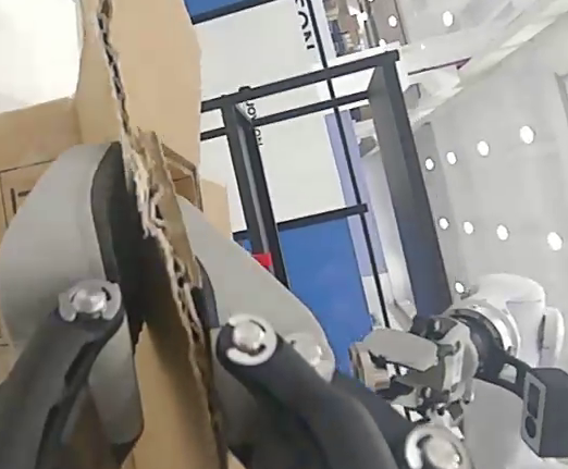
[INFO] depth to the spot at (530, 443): 19.0 inches
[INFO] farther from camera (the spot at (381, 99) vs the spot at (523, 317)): The spot at (381, 99)
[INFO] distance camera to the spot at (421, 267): 47.1 inches
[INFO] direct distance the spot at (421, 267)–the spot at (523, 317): 23.5 inches
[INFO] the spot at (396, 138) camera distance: 43.7 inches
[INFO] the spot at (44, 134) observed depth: 6.5 inches
